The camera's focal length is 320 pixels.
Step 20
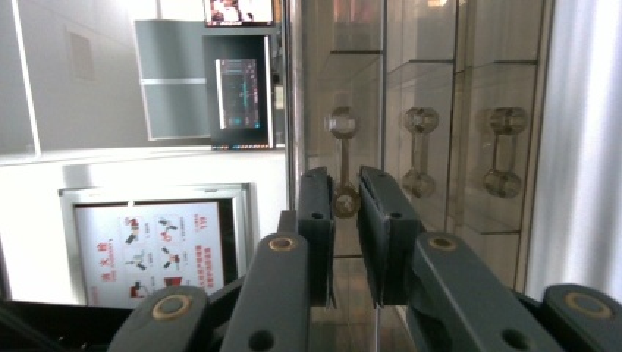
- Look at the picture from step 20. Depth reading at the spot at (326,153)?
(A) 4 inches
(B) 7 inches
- A
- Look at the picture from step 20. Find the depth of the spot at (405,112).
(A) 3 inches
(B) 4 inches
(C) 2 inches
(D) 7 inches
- B
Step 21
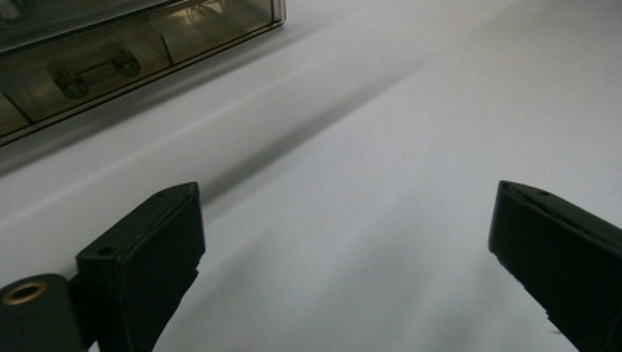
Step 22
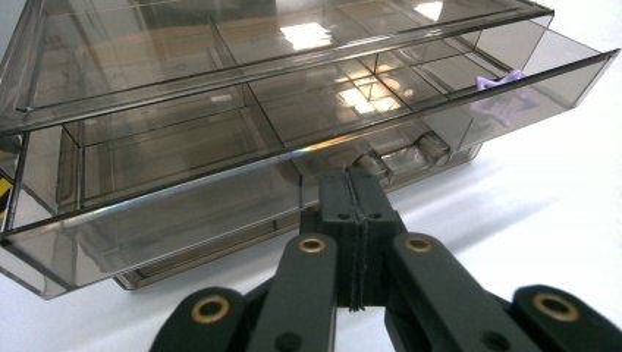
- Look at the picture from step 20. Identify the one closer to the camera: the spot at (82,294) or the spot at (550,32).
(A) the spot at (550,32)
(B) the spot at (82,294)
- A
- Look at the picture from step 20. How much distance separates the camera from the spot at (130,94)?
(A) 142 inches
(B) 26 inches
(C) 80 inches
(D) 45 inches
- C
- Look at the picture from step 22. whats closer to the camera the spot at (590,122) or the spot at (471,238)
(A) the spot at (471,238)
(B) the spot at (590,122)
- A
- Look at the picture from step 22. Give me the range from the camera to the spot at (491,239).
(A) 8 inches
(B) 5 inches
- A
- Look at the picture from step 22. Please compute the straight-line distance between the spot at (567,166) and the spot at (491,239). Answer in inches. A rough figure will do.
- 4 inches
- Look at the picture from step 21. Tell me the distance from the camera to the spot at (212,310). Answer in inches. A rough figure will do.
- 4 inches
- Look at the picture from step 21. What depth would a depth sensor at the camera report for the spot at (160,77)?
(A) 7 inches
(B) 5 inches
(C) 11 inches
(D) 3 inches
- A
